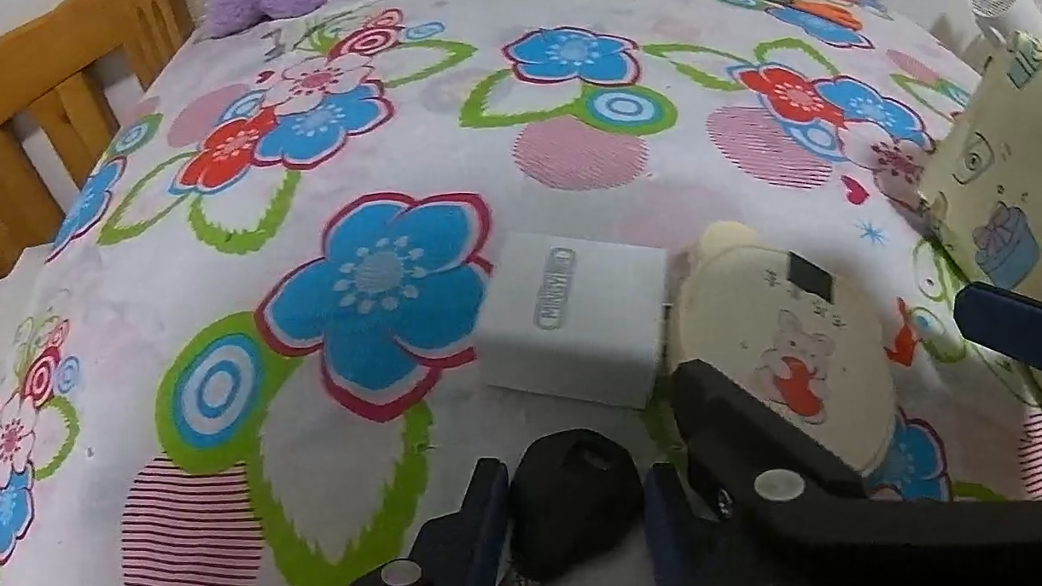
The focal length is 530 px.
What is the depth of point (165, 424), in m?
0.131
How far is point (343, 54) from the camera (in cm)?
27.0
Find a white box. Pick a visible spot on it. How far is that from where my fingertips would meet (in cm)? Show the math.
Where the fingertips would meet: pixel (569, 477), depth ≈ 13.1 cm
White box: pixel (571, 315), depth ≈ 12.8 cm
Forward = object depth - fingertip depth = 12.8 - 13.1 = -0.3 cm
Right of the fingertips ≈ 0.1 cm
Down from the fingertips ≈ -4.1 cm
Total distance = sqrt(forward^2 + right^2 + down^2) = sqrt((-0.3)^2 + 0.1^2 + (-4.1)^2) = 4.1 cm
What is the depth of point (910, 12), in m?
0.556
